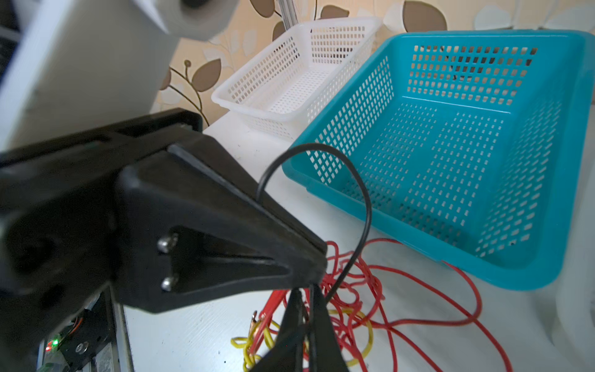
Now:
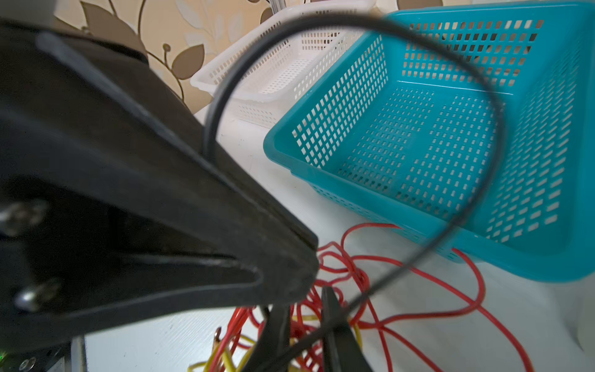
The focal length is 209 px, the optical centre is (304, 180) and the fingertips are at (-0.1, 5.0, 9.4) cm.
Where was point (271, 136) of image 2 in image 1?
[289, 156]
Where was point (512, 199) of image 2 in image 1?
[500, 215]
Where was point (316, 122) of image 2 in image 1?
[327, 140]
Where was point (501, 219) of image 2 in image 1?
[490, 233]
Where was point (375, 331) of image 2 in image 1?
[384, 331]
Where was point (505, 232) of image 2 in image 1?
[492, 245]
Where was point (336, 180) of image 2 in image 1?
[345, 199]
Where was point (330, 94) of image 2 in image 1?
[339, 114]
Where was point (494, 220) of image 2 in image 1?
[484, 233]
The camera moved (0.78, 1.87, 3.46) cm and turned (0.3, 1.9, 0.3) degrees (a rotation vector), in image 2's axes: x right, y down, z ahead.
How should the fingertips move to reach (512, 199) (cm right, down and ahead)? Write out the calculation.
In image 1: (500, 215)
Lens distortion: small
Corrected for the turn = (500, 215) rotated by (-0.3, -1.9, -0.3) degrees = (488, 214)
Shift in x = 488 − 512 = -24 px
Pixels from centre = 488 − 304 = 184 px
Depth = (focal length × move right − pixels from centre × move ahead) / shift = (209 × 0.78 − 184 × 3.46) / (-24) = (163.02 − 636.64) / (-24) = -473.62 / (-24) = 19.7 cm
Right of the camera = (x − centre x) × depth / focal length = (512 − 304) × 19.7 / 209 = 19.6 cm
Down from the camera = (y − centre y) × depth / focal length = (199 − 180) × 19.7 / 209 = 1.8 cm
From the fingertips = (right, down, depth) − fingertips = (19.6, 1.8, 19.7) − (-0.1, 5.0, 9.4) = (19.7, -3.2, 10.3) cm
Between the fingers? no
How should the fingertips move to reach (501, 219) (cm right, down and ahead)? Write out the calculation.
In image 1: (490, 233)
Lens distortion: small
Corrected for the turn = (490, 233) rotated by (-0.3, -1.9, -0.3) degrees = (478, 232)
Shift in x = 478 − 501 = -23 px
Pixels from centre = 478 − 304 = 174 px
Depth = (focal length × move right − pixels from centre × move ahead) / shift = (209 × 0.78 − 174 × 3.46) / (-23) = (163.02 − 602.04) / (-23) = -439.02 / (-23) = 19.1 cm
Right of the camera ≈ 18.0 cm
Down from the camera ≈ 3.4 cm
From the fingertips = (right, down, depth) − fingertips = (18.0, 3.4, 19.1) − (-0.1, 5.0, 9.4) = (18.1, -1.6, 9.7) cm
Between the fingers? no
